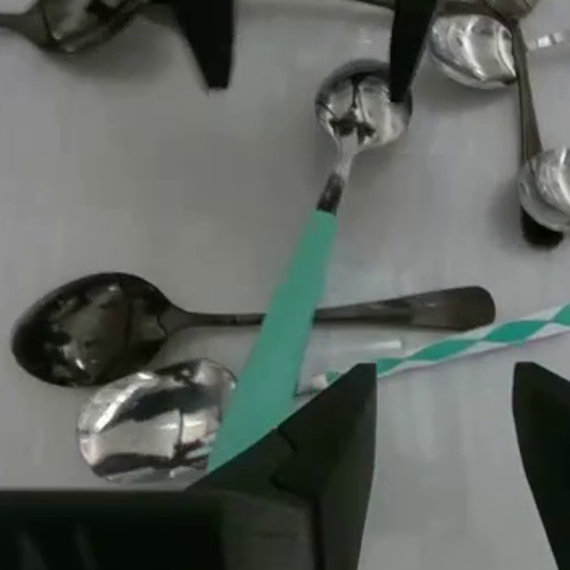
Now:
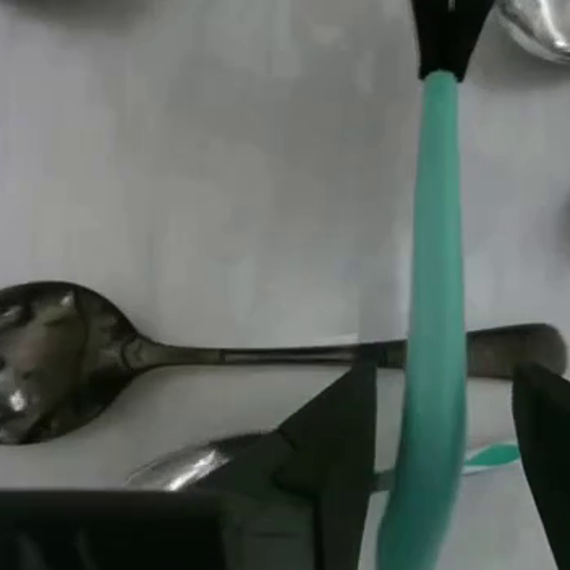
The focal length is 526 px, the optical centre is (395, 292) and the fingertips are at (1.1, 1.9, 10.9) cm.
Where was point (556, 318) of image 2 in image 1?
[486, 282]
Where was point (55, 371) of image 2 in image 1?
[110, 338]
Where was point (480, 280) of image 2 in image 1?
[425, 255]
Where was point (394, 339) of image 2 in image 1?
[363, 301]
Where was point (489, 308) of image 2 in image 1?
[433, 275]
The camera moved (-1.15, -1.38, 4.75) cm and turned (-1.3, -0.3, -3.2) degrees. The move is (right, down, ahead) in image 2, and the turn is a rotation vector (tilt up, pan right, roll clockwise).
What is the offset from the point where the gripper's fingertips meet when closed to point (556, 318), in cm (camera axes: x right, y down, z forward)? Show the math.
Same point in image 1: (486, 282)
Lens distortion: small
Corrected for the turn = (486, 282) rotated by (1.3, 0.3, 3.2) degrees = (490, 275)
Disparity in x = 490 − 556 = -66 px
Pixels from centre = 490 − 395 = 95 px
Depth = (focal length × move right − pixels from centre × move ahead) ÷ disparity = (526 × (-1.15) − 95 × 4.75) ÷ (-66) = (-604.9 − 451.25) ÷ (-66) = -1056.15 ÷ (-66) = 16.0 cm
Right of the camera = (x − centre x) × depth ÷ focal length = (556 − 395) × 16.0 ÷ 526 = 4.9 cm
Down from the camera = (y − centre y) × depth ÷ focal length = (318 − 292) × 16.0 ÷ 526 = 0.8 cm
From the fingertips = (right, down, depth) − fingertips = (4.9, 0.8, 16.0) − (1.1, 1.9, 10.9) = (3.8, -1.1, 5.1) cm
If I closed now, would that point be between the fingertips? no
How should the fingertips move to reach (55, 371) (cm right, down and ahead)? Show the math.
Same point in image 1: (110, 338)
Lens distortion: small
Corrected for the turn = (110, 338) rotated by (1.3, 0.3, 3.2) degrees = (112, 310)
Disparity in y = 310 − 371 = -61 px
Pixels from centre = 310 − 292 = 18 px
Depth = (focal length × move down − pixels from centre × move ahead) ÷ disparity = (526 × (-1.38) − 18 × 4.75) ÷ (-61) = (-725.88 − 85.5) ÷ (-61) = -811.38 ÷ (-61) = 13.3 cm
Right of the camera = (x − centre x) × depth ÷ focal length = (55 − 395) × 13.3 ÷ 526 = -8.6 cm
Down from the camera = (y − centre y) × depth ÷ focal length = (371 − 292) × 13.3 ÷ 526 = 2.0 cm
From the fingertips = (right, down, depth) − fingertips = (-8.6, 2.0, 13.3) − (1.1, 1.9, 10.9) = (-9.7, 0.1, 2.4) cm
If I closed now, would that point be between the fingertips? no
